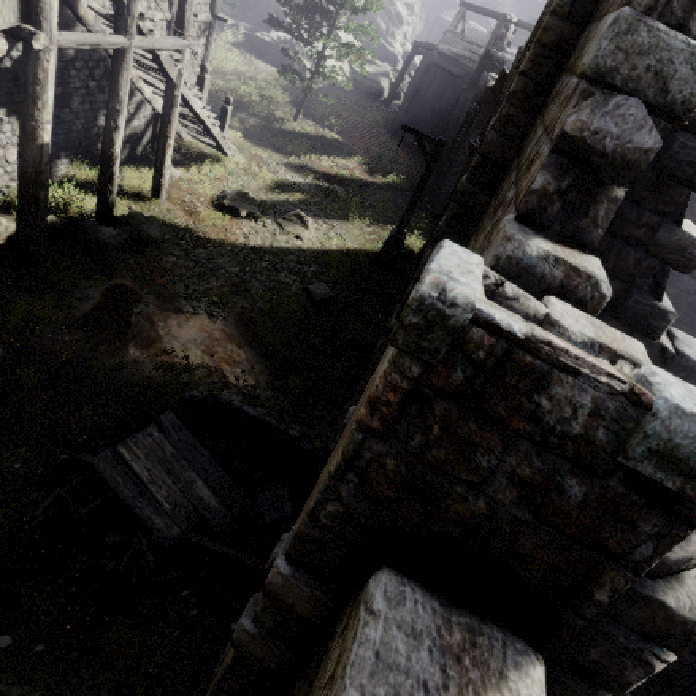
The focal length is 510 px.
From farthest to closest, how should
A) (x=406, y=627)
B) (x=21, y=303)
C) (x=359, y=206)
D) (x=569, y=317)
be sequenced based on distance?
1. (x=359, y=206)
2. (x=21, y=303)
3. (x=569, y=317)
4. (x=406, y=627)

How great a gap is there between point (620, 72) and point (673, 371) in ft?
16.8

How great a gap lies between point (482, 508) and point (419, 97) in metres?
31.5

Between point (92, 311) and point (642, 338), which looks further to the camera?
point (92, 311)

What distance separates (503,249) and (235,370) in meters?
9.70

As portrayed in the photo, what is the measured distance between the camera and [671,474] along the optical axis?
1769mm

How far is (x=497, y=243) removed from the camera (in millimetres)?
3364

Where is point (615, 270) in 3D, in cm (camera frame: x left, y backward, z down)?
(-355, -649, -105)

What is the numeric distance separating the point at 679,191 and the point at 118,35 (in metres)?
11.5

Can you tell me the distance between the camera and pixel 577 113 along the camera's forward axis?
308 cm

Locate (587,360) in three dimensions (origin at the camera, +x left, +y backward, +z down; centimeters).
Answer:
(-83, -172, 4)

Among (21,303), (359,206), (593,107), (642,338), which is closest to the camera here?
(593,107)

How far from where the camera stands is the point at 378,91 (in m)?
34.8

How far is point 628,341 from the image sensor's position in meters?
2.83

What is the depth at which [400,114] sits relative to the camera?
2966 centimetres

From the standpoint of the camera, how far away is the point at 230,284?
14.4 m

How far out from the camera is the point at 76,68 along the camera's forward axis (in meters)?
13.0

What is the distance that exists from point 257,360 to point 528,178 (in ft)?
32.0

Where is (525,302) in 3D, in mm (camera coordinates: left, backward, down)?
(-990, -2764, -268)

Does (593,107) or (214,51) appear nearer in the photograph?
(593,107)

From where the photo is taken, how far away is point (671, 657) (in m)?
2.45

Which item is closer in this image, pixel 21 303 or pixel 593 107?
pixel 593 107

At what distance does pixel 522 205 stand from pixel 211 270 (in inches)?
482
